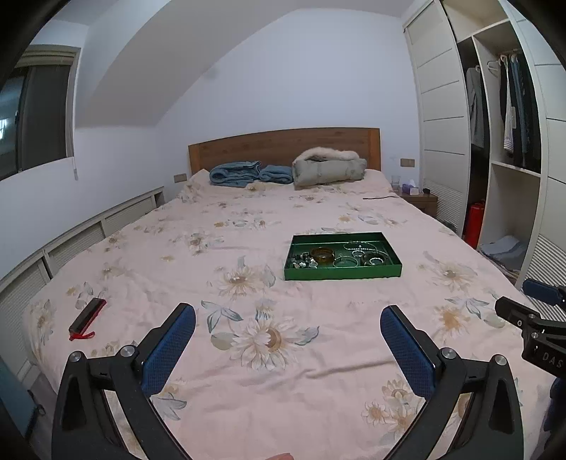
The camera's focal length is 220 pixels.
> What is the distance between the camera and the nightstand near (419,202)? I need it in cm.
160.8 centimetres.
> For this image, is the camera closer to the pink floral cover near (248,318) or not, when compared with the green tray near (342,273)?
Yep.
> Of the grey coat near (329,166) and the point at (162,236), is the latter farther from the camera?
Nope.
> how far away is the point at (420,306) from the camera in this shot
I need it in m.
0.385 metres.
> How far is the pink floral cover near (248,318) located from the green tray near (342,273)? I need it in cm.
24.8 centimetres.
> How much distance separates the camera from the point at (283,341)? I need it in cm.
35.5 centimetres.
